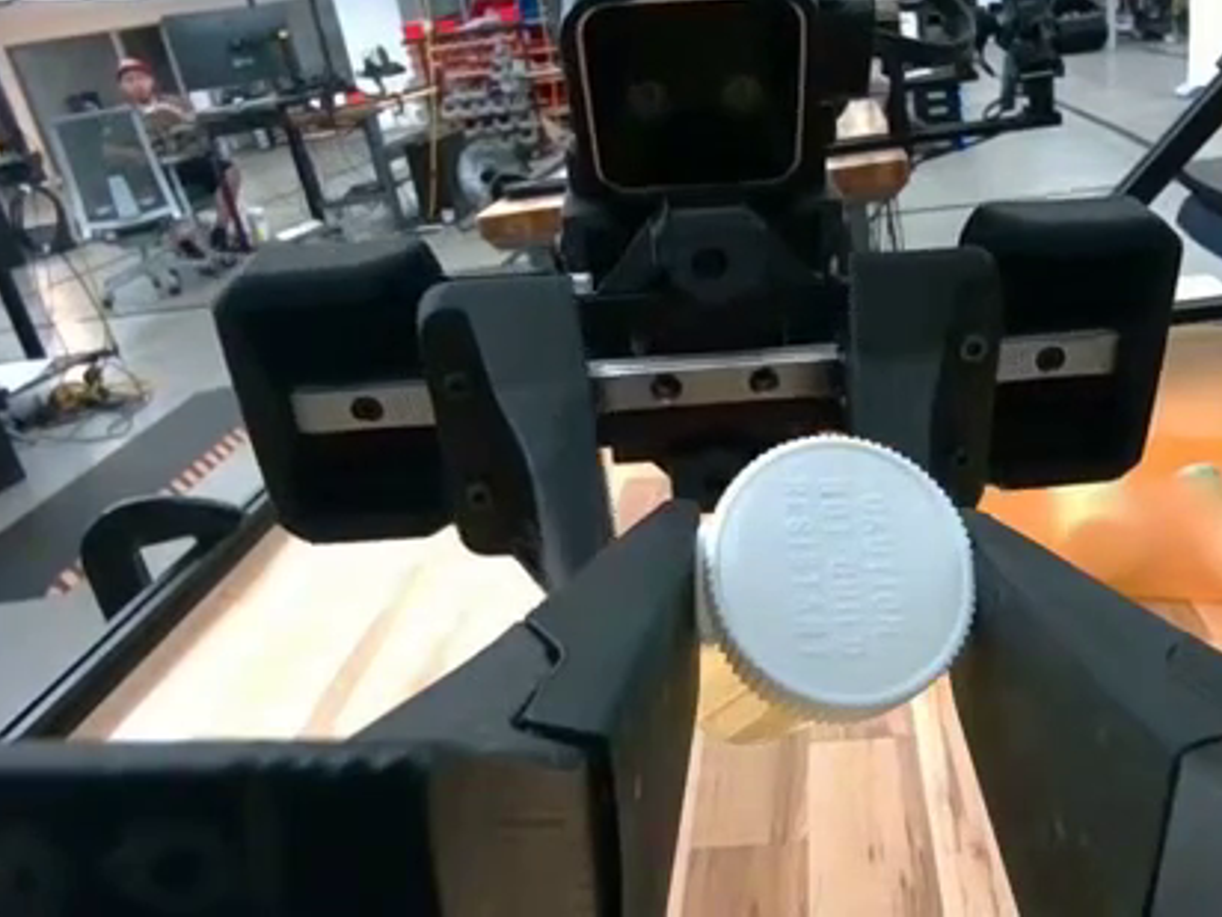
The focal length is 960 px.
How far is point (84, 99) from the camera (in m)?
4.701
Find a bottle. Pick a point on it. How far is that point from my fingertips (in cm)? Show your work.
Where the fingertips would meet: at (834, 559), depth ≈ 11.0 cm
Bottle: at (834, 541), depth ≈ 9.4 cm
Forward = object depth - fingertip depth = 9.4 - 11.0 = -1.6 cm
Right of the fingertips ≈ -0.1 cm
Down from the fingertips ≈ -0.4 cm
Distance = √(forward² + right² + down²) = √((-1.6)² + (-0.1)² + (-0.4)²) = 1.7 cm
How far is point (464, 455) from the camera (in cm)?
18.2
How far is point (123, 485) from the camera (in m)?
3.045
